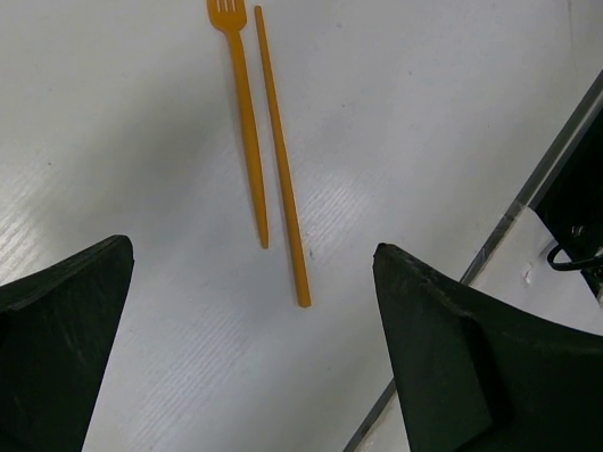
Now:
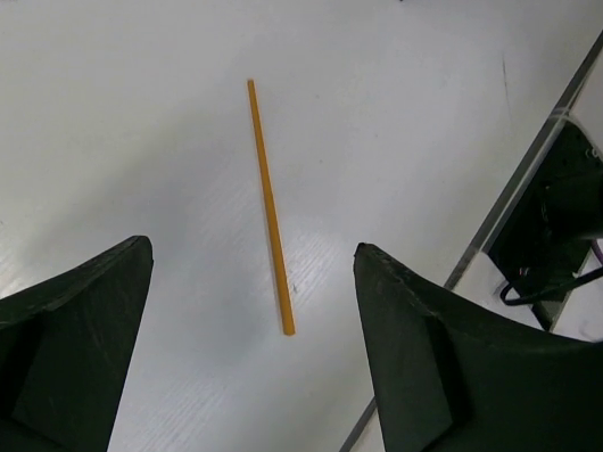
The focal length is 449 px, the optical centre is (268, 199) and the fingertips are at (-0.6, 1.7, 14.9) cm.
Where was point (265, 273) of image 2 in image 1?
[276, 237]
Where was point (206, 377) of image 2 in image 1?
[210, 353]
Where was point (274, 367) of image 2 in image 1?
[287, 341]
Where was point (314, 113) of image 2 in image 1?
[335, 47]
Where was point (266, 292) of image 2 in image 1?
[278, 258]
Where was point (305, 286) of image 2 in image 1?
[323, 250]
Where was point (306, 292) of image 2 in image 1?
[325, 257]
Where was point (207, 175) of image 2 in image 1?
[208, 125]
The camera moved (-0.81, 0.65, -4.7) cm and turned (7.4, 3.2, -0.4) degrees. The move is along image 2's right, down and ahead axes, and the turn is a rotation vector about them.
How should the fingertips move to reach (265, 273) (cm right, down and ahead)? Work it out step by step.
In image 1: (276, 237)
Lens distortion: small
Corrected for the turn = (276, 237) rotated by (-7.4, -3.2, 0.4) degrees = (250, 296)
Disparity in y = 296 - 273 = 23 px
Pixels from centre = 296 - 199 = 97 px
Depth = (focal length × move down - pixels from centre × move ahead) / disparity = (449 × 0.65 - 97 × (-4.7)) / 23 = (291.85 - (-455.9)) / 23 = 747.75 / 23 = 32.5 cm
Right of the camera = (x - centre x) × depth / focal length = (265 - 268) × 32.5 / 449 = -0.2 cm
Down from the camera = (y - centre y) × depth / focal length = (273 - 199) × 32.5 / 449 = 5.4 cm
From the fingertips = (right, down, depth) - fingertips = (-0.2, 5.4, 32.5) - (-0.6, 1.7, 14.9) = (0.4, 3.7, 17.6) cm
If I closed now, would that point be between the fingertips? no
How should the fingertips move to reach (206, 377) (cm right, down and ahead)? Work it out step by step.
In image 1: (210, 353)
Lens distortion: small
Corrected for the turn = (210, 353) rotated by (-7.4, -3.2, 0.4) degrees = (179, 422)
Disparity in y = 422 - 377 = 45 px
Pixels from centre = 422 - 199 = 223 px
Depth = (focal length × move down - pixels from centre × move ahead) / disparity = (449 × 0.65 - 223 × (-4.7)) / 45 = (291.85 - (-1048.1)) / 45 = 1339.95 / 45 = 29.8 cm
Right of the camera = (x - centre x) × depth / focal length = (206 - 268) × 29.8 / 449 = -4.1 cm
Down from the camera = (y - centre y) × depth / focal length = (377 - 199) × 29.8 / 449 = 11.8 cm
From the fingertips = (right, down, depth) - fingertips = (-4.1, 11.8, 29.8) - (-0.6, 1.7, 14.9) = (-3.5, 10.1, 14.9) cm
If I closed now, would that point be between the fingertips? no
